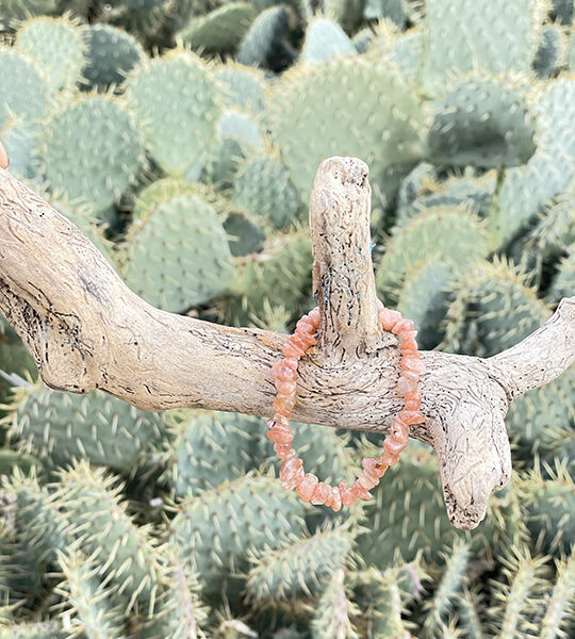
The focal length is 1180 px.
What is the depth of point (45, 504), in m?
0.600
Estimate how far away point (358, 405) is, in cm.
41.5
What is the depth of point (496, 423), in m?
0.394
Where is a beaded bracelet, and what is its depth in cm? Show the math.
Position in the image: (289, 402)
Opposite edges: (304, 500), (391, 310)
Span in the image = sqrt((391 - 304)**2 + (500 - 310)**2) = 209 px
Actual span ~ 7.3 cm
Depth = focal length * actual span / span in the image = 1180 * 7.3 / 209 = 41.2 cm
